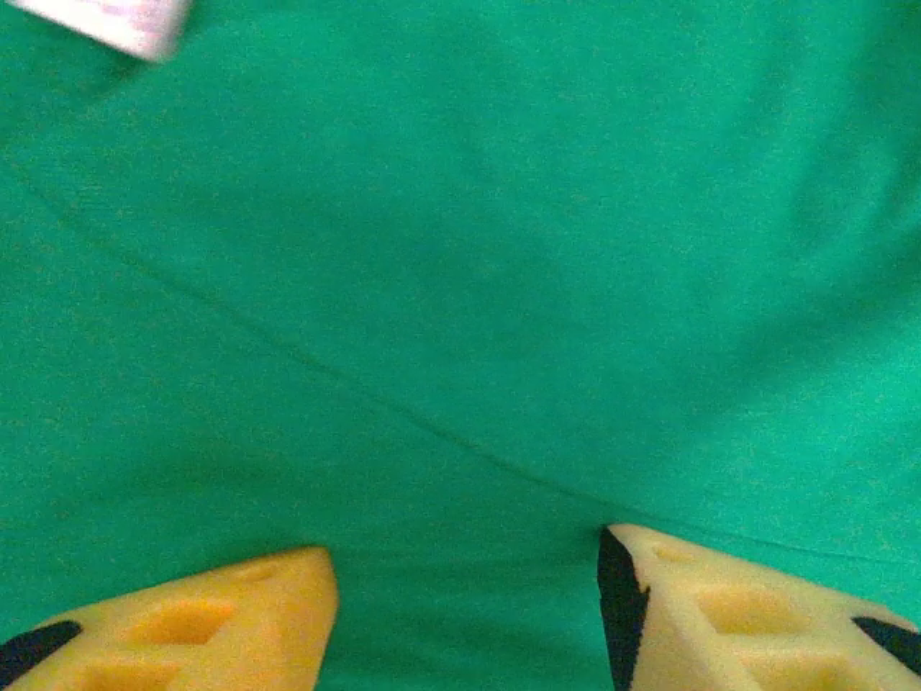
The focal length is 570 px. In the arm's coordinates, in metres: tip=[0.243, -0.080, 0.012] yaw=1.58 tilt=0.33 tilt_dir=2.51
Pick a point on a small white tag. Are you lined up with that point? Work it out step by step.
Small white tag: pixel (138, 28)
Where the gripper would land: (458, 550)
Gap right in the picture ≈ -0.041 m
Gap up in the picture ≈ 0.080 m
Picture right, in the arm's axes = (cos(yaw), sin(yaw)) = (cos(1.58), sin(1.58)) = (-0.009, 1.000)
Picture up, in the arm's axes = (-sin(yaw), cos(yaw)) = (-1.000, -0.009)
Move = gap right × picture right + gap up × picture up = -0.041 × (-0.009, 1.000) + 0.080 × (-1.000, -0.009) = (-0.080, -0.042) m
New position = tip + move = (0.243, -0.080) + (-0.080, -0.042) = (0.163, -0.122) m
Length of the move = √((-0.080)² + (-0.042)²) = 0.090 m
Lined up (within 0.02 m)? 0.090 ≥ 0.02, so no
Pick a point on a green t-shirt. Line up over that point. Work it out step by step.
Green t-shirt: pixel (433, 291)
Where the gripper would land: (458, 550)
Gap right in the picture ≈ -0.003 m
Gap up in the picture ≈ 0.044 m
Picture right, in the arm's axes = (cos(yaw), sin(yaw)) = (cos(1.58), sin(1.58)) = (-0.009, 1.000)
Picture up, in the arm's axes = (-sin(yaw), cos(yaw)) = (-1.000, -0.009)
Move = gap right × picture right + gap up × picture up = -0.003 × (-0.009, 1.000) + 0.044 × (-1.000, -0.009) = (-0.044, -0.003) m
New position = tip + move = (0.243, -0.080) + (-0.044, -0.003) = (0.199, -0.083) m
Length of the move = √((-0.044)² + (-0.003)²) = 0.044 m
Lined up to begin with (within 0.02 m)? 0.044 ≥ 0.02, so no
